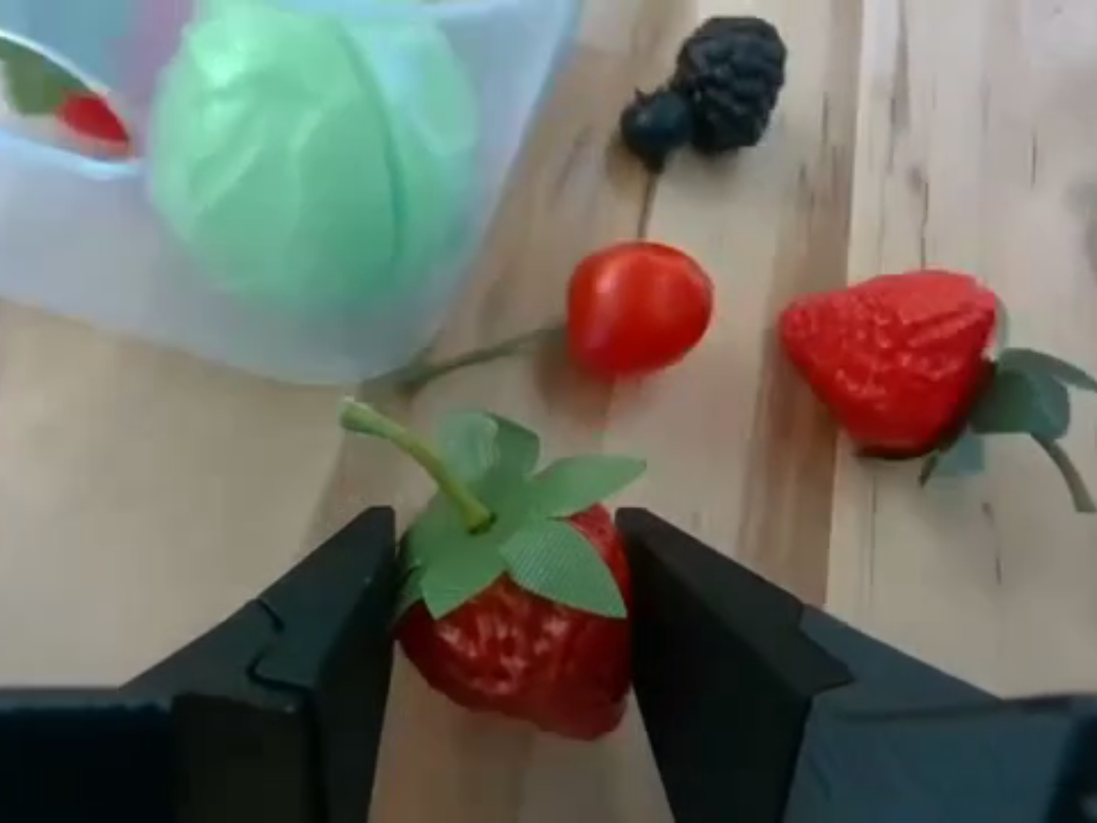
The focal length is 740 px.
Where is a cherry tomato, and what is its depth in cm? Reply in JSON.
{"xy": [638, 307], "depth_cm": 12.0}
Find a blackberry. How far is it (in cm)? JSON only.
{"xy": [718, 85], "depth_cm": 15.3}
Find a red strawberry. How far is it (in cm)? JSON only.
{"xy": [510, 622], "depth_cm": 8.5}
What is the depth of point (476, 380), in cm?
13.3
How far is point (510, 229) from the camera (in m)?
0.148
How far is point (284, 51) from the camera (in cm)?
9.9
